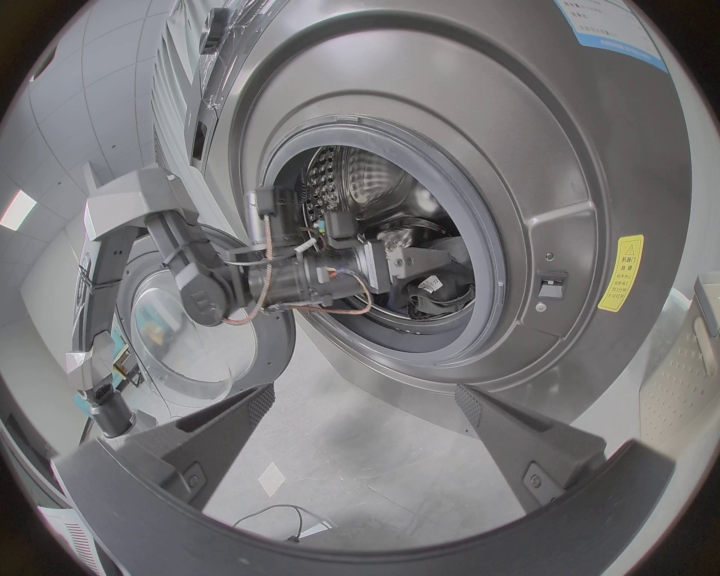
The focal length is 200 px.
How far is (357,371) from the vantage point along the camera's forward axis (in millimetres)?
484

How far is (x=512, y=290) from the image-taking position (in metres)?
0.122

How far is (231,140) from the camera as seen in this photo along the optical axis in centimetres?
18.0

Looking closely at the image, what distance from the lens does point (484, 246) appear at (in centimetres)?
11.5

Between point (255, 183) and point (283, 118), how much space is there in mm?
120

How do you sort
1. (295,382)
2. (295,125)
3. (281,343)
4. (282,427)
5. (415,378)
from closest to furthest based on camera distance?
1. (295,125)
2. (415,378)
3. (281,343)
4. (282,427)
5. (295,382)

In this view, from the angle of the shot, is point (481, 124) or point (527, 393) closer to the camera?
point (481, 124)

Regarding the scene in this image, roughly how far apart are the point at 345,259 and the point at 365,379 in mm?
402

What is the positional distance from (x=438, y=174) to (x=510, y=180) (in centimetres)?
4.3

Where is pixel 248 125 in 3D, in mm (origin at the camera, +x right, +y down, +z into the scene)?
(-126, -183, 158)

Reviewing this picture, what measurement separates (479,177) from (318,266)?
0.154 m

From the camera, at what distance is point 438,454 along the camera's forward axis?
1.188ft

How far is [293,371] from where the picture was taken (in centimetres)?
80.8

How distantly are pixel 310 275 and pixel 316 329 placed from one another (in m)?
0.277

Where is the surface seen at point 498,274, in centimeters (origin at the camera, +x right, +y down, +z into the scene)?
(9.6, -0.9, 11.8)

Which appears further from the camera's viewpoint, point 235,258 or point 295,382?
point 295,382

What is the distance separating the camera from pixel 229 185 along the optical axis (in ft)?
0.845

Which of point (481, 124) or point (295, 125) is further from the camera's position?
point (295, 125)

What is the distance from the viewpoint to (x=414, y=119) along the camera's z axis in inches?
3.61

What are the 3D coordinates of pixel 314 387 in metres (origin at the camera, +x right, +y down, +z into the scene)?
(-0.178, 0.386, 0.688)

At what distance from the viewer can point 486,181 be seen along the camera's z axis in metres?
0.093

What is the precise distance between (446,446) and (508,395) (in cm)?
31.7

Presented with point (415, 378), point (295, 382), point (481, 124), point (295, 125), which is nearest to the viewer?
point (481, 124)
